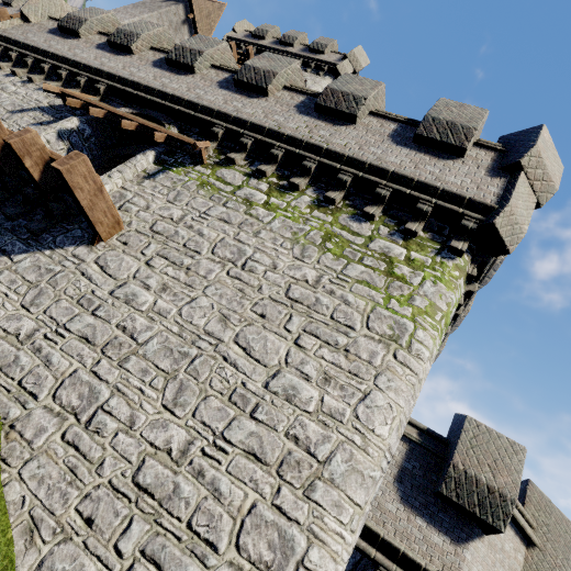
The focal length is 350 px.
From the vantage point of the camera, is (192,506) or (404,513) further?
(404,513)

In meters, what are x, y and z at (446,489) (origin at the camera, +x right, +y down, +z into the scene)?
(3.42, 4.29, 7.42)

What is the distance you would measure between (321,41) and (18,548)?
2909 cm

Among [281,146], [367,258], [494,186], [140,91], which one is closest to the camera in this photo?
[367,258]

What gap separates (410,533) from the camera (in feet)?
24.2

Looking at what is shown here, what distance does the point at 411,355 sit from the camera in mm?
5908

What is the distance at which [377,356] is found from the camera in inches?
230

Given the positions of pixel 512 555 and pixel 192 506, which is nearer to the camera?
pixel 192 506

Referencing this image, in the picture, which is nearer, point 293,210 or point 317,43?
point 293,210

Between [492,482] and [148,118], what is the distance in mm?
13155

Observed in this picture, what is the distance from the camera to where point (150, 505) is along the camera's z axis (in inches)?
185

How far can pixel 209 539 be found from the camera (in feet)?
14.6

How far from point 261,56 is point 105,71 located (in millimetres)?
5243

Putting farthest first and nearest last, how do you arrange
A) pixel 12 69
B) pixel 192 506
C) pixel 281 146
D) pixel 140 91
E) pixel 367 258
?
1. pixel 12 69
2. pixel 140 91
3. pixel 281 146
4. pixel 367 258
5. pixel 192 506

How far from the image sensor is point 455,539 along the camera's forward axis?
7305 millimetres

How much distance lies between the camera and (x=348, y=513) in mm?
4661

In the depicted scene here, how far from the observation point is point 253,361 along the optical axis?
5850 mm

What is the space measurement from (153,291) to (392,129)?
746 centimetres

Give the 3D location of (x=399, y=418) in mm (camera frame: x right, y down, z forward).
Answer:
(1761, 2042, 5404)

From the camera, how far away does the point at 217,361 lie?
19.3 feet

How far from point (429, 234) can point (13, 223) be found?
9.19 m

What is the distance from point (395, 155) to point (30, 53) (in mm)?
13982

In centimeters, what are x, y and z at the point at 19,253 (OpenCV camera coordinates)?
(-544, -69, 749)
